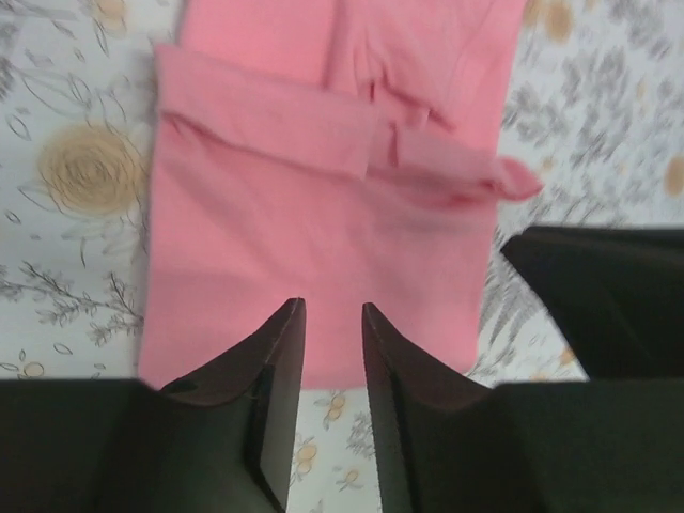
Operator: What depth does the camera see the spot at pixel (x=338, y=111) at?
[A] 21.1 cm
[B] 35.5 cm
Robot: A
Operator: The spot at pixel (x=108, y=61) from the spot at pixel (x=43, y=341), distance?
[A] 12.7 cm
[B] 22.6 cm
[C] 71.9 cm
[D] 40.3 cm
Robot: A
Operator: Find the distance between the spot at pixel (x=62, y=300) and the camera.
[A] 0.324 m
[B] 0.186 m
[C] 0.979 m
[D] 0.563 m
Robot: B
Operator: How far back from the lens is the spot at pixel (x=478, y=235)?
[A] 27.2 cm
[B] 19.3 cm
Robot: A
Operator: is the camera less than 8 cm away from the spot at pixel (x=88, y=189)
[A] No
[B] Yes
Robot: A
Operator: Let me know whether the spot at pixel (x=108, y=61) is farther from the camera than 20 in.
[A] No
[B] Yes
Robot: A
